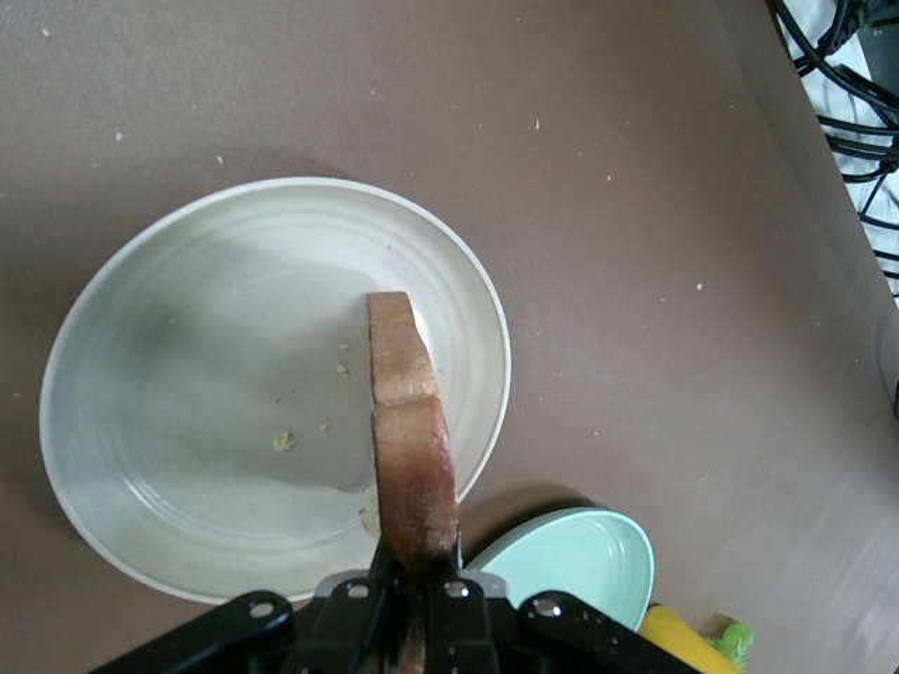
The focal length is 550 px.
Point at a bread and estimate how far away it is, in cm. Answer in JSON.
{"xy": [413, 462], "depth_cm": 13.6}
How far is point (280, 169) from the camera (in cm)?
22.8
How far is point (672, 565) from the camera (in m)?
0.48
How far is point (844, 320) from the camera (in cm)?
49.5
